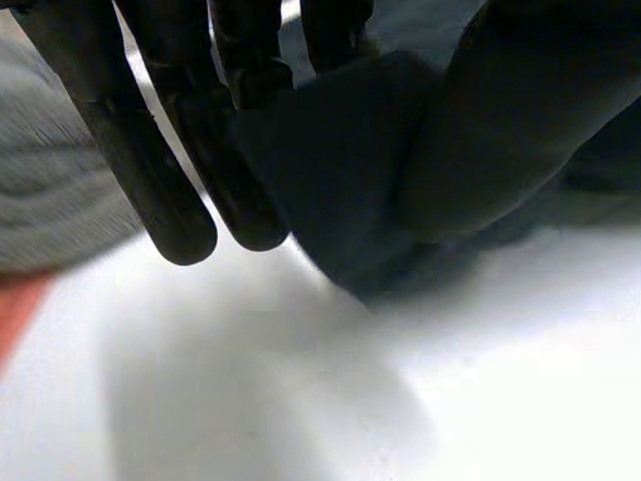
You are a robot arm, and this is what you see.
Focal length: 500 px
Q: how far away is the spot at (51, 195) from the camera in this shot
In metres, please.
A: Depth: 0.257m.
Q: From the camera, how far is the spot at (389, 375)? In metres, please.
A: About 0.178m from the camera.
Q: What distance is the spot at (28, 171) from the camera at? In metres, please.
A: 0.252m, roughly.
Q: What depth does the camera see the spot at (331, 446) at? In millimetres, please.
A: It's about 161mm away.
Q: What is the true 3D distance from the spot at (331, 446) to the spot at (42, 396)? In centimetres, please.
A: My estimate is 12.2cm.
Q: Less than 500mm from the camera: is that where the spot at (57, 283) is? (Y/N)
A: Y
